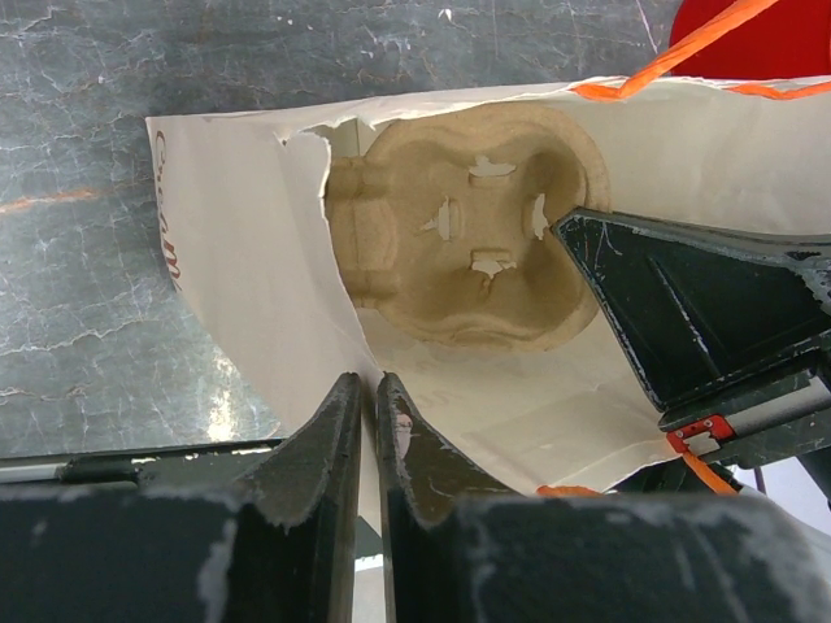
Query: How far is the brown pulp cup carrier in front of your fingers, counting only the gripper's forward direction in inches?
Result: approx. 4.1 inches
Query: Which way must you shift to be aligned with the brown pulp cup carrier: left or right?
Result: right
